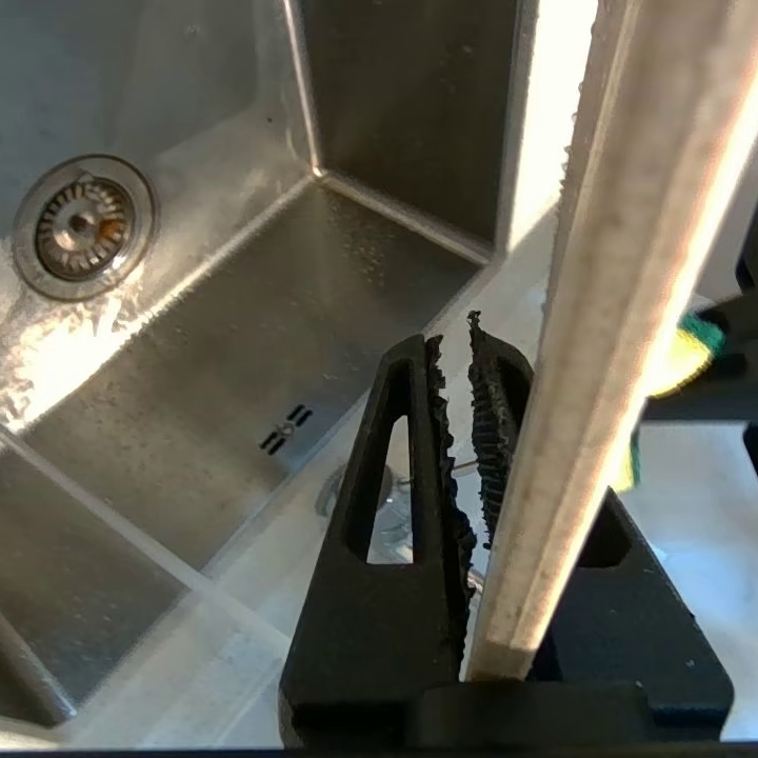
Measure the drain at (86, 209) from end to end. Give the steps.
Physical size ≈ 11.1 cm
Edges: (71, 299), (95, 156)
Size in pixels = √((95 − 71)² + (299 − 156)²) = 145 px
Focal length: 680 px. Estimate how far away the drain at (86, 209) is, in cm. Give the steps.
Depth = focal length × physical size ÷ size in pixels = 680 × 11.1 ÷ 145 = 52.1 cm
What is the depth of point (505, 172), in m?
0.553
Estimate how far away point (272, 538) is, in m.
0.514
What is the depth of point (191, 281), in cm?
61.0
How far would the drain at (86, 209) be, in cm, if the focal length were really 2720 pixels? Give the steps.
Depth = focal length × physical size ÷ size in pixels = 2720 × 11.1 ÷ 145 = 208.2 cm
